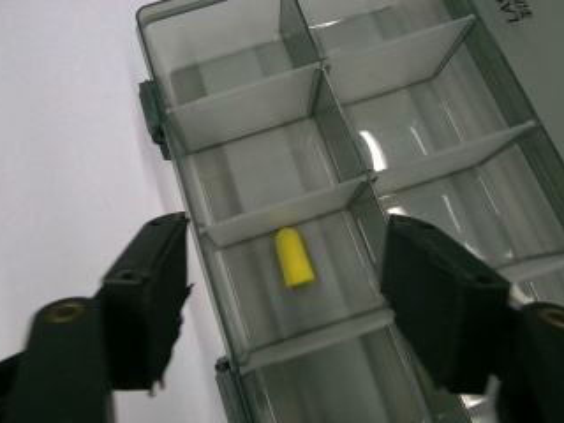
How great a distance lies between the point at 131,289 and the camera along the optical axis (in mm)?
66

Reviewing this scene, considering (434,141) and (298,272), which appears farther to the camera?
(434,141)

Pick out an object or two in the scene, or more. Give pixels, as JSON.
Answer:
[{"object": "box", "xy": [367, 150]}]

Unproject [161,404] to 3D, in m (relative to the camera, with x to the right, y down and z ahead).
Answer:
(-0.051, 0.081, 0.157)

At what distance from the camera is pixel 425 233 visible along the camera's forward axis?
3.55 inches

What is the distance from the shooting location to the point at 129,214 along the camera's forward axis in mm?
175

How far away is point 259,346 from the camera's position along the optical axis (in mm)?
164

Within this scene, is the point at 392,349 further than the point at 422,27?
No

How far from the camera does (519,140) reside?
0.508 feet

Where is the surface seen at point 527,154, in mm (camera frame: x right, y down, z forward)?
(94, -22, 155)

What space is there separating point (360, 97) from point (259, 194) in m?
0.068

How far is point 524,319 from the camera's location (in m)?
0.066

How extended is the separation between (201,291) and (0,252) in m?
0.098

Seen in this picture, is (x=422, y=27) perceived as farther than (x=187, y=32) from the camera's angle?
Yes

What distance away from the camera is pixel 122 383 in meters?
0.068

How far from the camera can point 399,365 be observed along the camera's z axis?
0.163 metres

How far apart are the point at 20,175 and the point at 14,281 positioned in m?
0.052

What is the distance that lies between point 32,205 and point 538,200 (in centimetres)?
23.4
